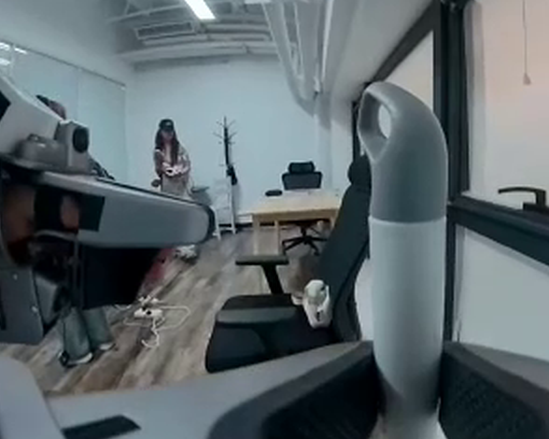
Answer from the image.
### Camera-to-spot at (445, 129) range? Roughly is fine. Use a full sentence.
From the lens, the spot at (445, 129) is about 86 cm away.

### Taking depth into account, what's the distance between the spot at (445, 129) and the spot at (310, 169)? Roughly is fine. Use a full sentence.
Taking depth into account, the spot at (445, 129) and the spot at (310, 169) are 296 cm apart.

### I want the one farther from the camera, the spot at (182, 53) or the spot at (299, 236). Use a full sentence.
Out of the spot at (182, 53) and the spot at (299, 236), the one further from the camera is the spot at (182, 53).

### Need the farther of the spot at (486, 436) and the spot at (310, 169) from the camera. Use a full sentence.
When the spot at (486, 436) and the spot at (310, 169) are compared by camera distance, the farther is the spot at (310, 169).

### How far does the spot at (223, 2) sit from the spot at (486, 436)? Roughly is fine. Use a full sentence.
The spot at (223, 2) lies at a distance from the spot at (486, 436) of about 458 cm.

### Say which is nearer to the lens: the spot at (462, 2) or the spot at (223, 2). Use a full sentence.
In this photo, of the spot at (462, 2) and the spot at (223, 2), the one closer to the camera is the spot at (462, 2).

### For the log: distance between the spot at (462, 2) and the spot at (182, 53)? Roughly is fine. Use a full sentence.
The distance of the spot at (462, 2) from the spot at (182, 53) is about 447 cm.

